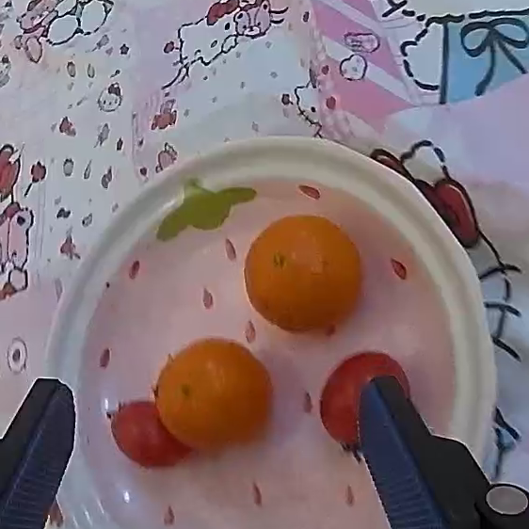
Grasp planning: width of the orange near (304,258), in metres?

0.042 metres

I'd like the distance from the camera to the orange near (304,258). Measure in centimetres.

20.2 centimetres

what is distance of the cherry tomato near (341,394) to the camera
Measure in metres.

0.189 metres

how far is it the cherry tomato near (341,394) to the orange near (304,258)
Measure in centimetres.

4.9 centimetres

